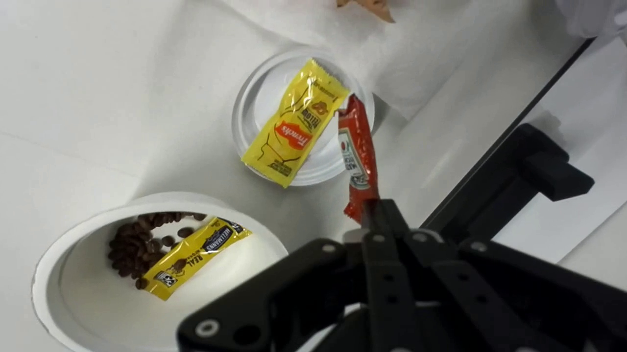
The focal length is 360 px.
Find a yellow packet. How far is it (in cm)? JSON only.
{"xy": [193, 258], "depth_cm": 26.0}
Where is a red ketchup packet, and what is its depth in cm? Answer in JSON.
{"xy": [357, 151], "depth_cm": 17.1}
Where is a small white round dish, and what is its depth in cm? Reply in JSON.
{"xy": [250, 98], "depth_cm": 21.8}
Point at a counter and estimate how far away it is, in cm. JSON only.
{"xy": [88, 93], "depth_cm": 20.4}
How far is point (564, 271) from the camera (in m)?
0.107
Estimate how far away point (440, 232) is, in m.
0.320
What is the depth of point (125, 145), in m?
0.226
